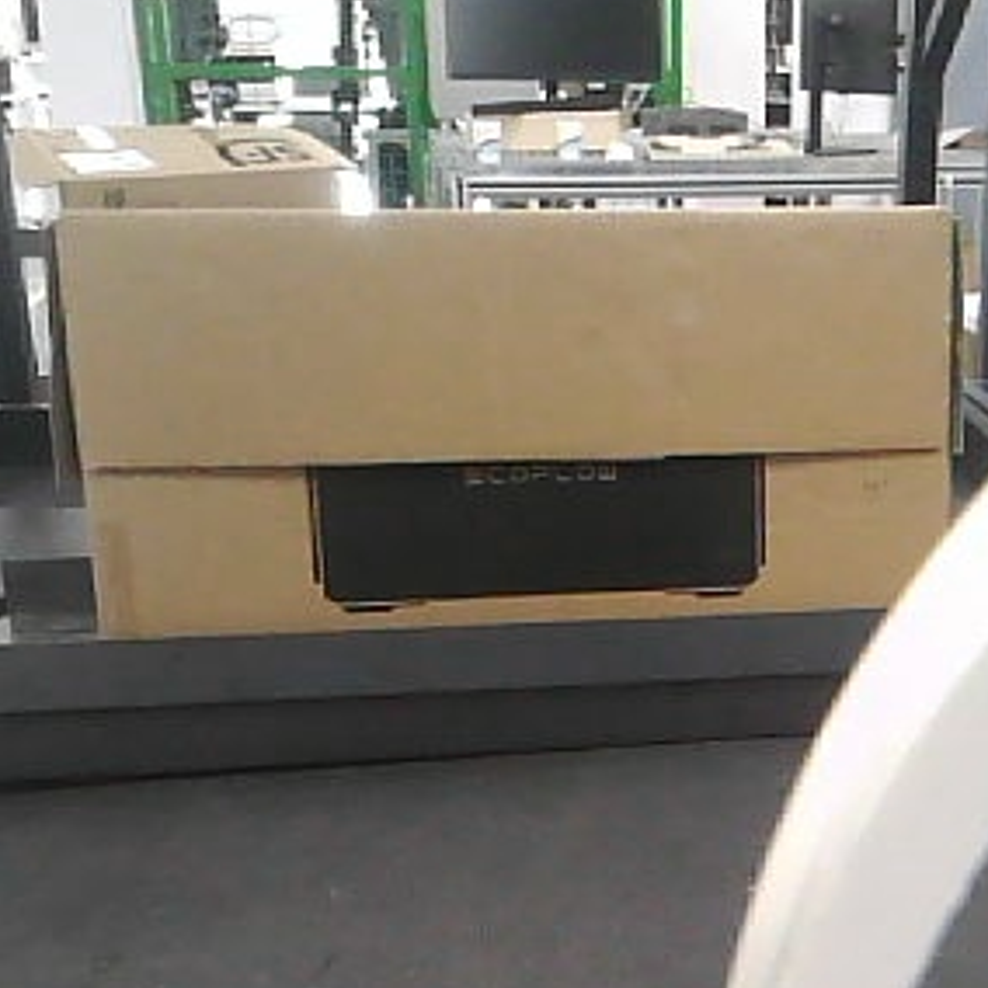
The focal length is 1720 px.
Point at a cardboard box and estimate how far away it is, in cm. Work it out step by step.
Pixel: (384, 419)
Endpoints: (79, 424), (952, 419)
Apparent size = √((952 − 79)² + (424 − 419)²) = 873 px
Actual size ≈ 44.8 cm
Depth = focal length × actual size ÷ apparent size = 1720 × 44.8 ÷ 873 = 88.3 cm
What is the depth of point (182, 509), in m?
0.878
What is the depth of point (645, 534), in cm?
92.5
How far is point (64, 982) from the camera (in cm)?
72.9
